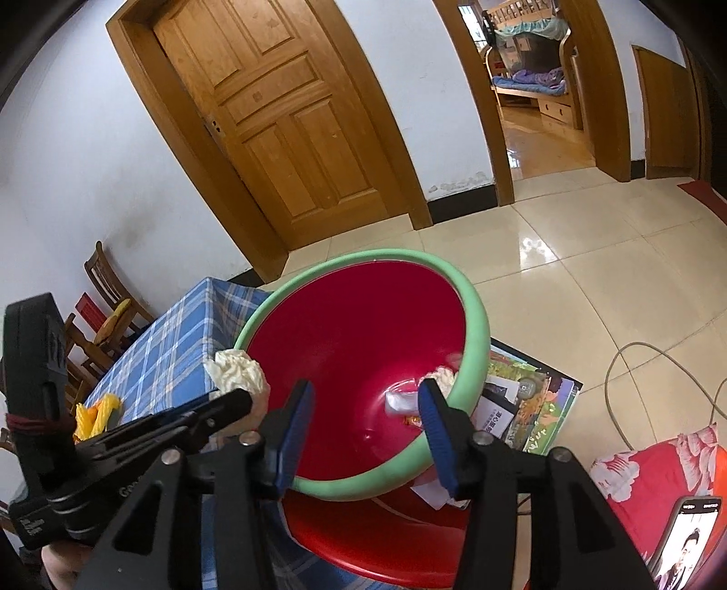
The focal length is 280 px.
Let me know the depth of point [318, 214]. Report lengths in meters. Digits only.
1.484

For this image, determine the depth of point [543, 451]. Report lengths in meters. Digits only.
0.294

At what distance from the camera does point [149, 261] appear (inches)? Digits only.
54.4

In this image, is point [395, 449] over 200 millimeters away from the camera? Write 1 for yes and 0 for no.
1

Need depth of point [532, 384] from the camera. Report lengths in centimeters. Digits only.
35.9

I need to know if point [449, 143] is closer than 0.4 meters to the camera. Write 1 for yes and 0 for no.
0

